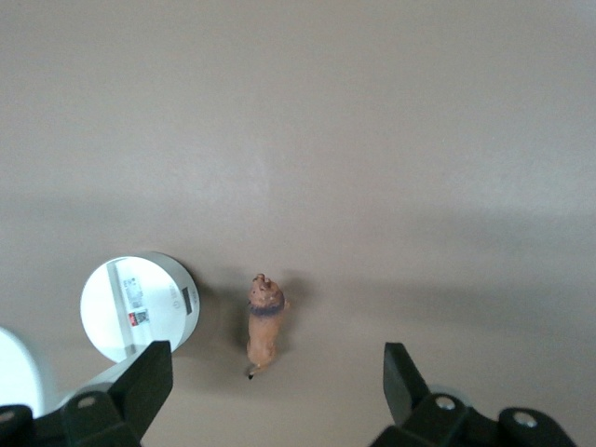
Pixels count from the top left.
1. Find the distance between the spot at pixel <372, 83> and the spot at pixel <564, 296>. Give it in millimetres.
287 mm
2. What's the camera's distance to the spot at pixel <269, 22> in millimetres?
371 mm
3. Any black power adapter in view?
no
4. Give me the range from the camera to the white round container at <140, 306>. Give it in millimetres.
371 mm
